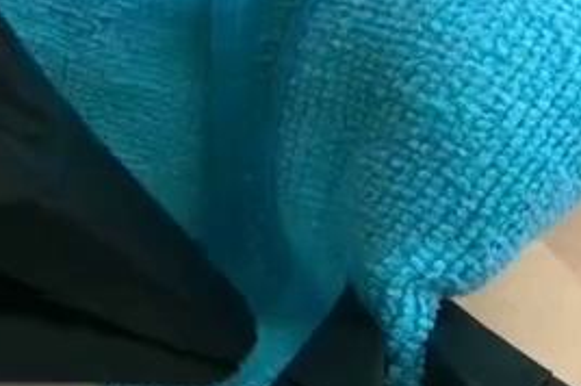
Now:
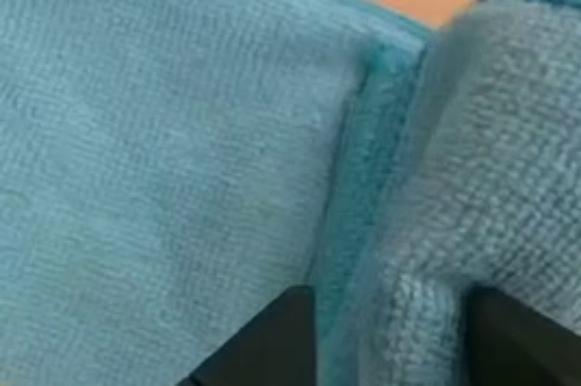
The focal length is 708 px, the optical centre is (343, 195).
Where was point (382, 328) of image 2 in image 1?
moved
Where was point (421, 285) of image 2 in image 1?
moved
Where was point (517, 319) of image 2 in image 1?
on the gripper
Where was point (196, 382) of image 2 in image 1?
on the gripper
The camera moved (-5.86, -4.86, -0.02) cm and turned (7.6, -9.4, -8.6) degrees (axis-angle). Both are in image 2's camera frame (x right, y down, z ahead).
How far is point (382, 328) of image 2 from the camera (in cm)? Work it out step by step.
Match in image 1: it moved, so can't triangulate
Estimated depth ≈ 10.2 cm
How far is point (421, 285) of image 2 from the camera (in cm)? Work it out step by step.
Match in image 1: it moved, so can't triangulate
Estimated depth ≈ 10.1 cm
